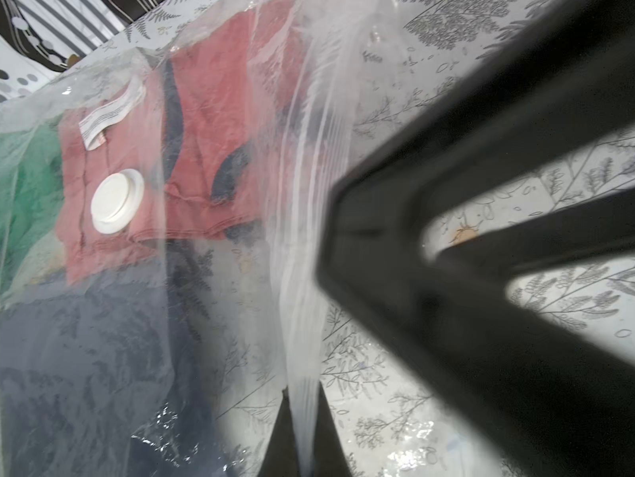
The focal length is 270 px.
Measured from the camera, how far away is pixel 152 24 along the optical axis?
1.005ft

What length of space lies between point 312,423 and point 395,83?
9.40 inches

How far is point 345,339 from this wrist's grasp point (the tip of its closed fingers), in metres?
0.099

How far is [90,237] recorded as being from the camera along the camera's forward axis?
207 millimetres

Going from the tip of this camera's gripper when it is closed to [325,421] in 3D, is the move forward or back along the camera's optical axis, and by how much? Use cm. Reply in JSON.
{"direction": "back", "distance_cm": 2.2}

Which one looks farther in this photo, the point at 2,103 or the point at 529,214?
the point at 2,103

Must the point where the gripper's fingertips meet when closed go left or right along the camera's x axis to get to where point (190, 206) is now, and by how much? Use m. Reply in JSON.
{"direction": "left", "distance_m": 0.095}

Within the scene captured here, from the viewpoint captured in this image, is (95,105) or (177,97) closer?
(177,97)

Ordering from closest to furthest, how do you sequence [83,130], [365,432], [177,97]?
[365,432]
[177,97]
[83,130]

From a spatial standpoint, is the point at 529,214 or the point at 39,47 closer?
the point at 529,214

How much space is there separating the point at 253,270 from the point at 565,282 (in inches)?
8.18

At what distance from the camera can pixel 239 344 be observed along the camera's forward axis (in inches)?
7.89

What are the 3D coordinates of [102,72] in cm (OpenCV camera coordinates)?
(-25.5, -18.4, 30.2)

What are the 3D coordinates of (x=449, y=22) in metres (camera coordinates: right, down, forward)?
(0.109, -0.169, 0.234)

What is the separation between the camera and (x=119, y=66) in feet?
0.975

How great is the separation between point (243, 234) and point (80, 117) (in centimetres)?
22.3

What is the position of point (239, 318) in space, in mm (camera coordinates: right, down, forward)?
(-61, 58, 205)

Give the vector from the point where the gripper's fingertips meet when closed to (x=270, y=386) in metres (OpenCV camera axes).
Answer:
(-0.028, 0.048, 0.095)

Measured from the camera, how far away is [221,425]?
189 mm

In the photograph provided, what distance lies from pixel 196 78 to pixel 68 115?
0.575 feet

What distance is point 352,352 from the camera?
0.186 meters

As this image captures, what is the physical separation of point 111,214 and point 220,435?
174 mm

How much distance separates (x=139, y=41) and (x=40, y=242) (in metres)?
0.236

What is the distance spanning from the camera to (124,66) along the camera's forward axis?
0.295m

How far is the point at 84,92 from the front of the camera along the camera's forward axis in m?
0.300

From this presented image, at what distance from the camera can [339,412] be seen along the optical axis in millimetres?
179

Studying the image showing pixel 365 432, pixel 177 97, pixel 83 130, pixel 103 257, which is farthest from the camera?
pixel 83 130
